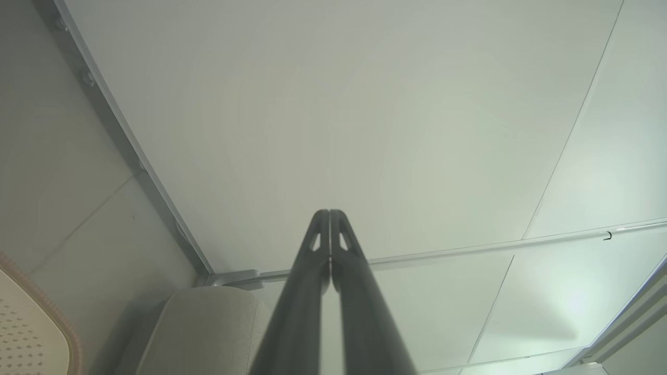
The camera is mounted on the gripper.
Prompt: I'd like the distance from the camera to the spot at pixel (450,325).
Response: 1.273 m.

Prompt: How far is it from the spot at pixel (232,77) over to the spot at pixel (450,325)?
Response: 1.418 m.

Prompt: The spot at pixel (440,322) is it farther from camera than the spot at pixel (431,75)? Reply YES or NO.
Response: YES.

